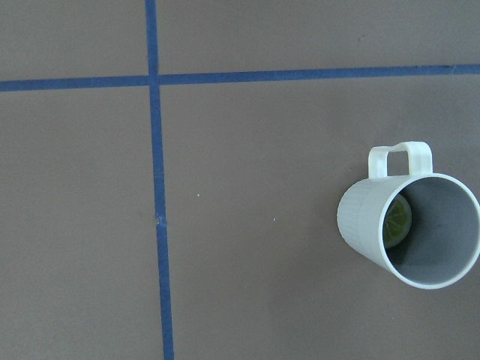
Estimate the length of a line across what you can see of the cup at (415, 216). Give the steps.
True size ≈ 8.2 cm
Endpoints: (383, 266), (443, 175)
Apparent size = sqrt((443 - 383)^2 + (266 - 175)^2) = 109 px
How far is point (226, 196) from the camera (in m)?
0.34
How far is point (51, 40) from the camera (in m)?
0.33
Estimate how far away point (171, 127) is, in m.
0.34
